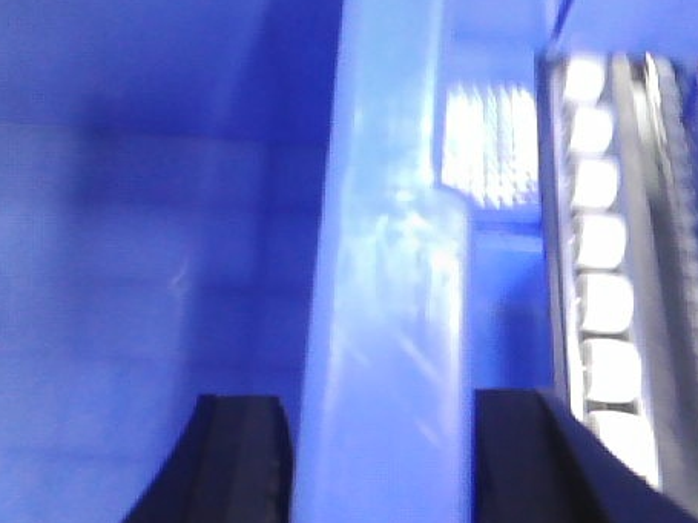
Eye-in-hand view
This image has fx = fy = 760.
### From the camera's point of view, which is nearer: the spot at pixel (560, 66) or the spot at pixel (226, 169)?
the spot at pixel (226, 169)

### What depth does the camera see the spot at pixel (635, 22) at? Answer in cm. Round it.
38 centimetres

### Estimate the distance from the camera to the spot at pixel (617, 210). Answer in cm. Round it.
41 centimetres

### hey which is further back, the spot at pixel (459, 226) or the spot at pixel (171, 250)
the spot at pixel (171, 250)

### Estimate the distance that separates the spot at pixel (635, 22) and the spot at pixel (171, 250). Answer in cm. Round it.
26 centimetres

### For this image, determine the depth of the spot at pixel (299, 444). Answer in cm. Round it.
10 centimetres

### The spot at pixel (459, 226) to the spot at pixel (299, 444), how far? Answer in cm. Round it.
4 centimetres

